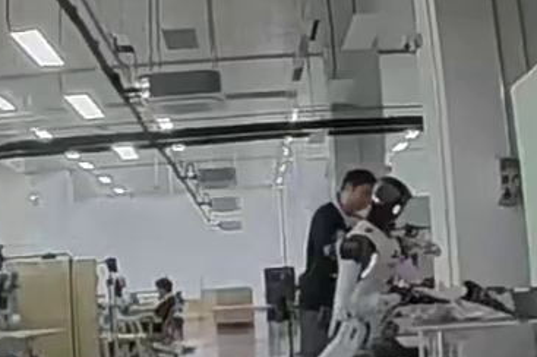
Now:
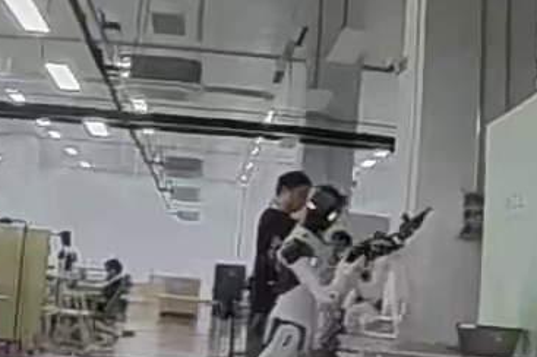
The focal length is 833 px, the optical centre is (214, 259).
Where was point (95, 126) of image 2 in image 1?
[124, 151]
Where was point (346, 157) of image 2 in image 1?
[377, 143]
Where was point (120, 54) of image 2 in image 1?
[138, 76]
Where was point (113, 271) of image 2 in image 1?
[163, 290]
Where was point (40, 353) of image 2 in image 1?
out of view
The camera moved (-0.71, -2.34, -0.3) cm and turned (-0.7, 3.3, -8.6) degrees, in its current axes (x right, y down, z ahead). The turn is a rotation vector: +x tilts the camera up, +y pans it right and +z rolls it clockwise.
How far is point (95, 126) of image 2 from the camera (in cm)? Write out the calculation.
Same point in image 1: (124, 151)
Lens distortion: small
Without the rotation = (124, 151) rotated by (0.7, -3.3, 8.6) degrees = (93, 124)
Parallax in x = 93 - 95 = -2 px, too small to triangulate
Depth ≈ 793.7 cm
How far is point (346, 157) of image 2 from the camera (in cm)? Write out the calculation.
Same point in image 1: (377, 143)
Lens distortion: small
Without the rotation = (377, 143) rotated by (0.7, -3.3, 8.6) degrees = (344, 156)
Parallax in x = 344 - 346 = -2 px, too small to triangulate
Depth ≈ 786.8 cm
